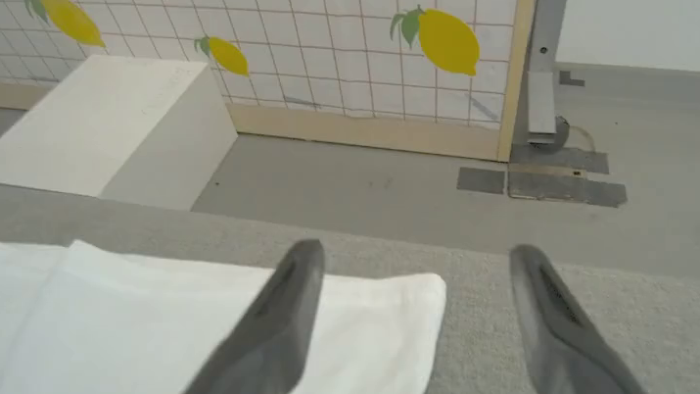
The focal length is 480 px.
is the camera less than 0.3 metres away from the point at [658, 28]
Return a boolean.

false

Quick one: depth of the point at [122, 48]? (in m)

roughly 0.819 metres

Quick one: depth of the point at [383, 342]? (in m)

roughly 0.187 metres

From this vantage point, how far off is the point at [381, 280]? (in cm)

roughly 21.0 centimetres

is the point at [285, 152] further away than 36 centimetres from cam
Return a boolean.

true

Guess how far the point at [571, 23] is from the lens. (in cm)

roughly 73.5 centimetres

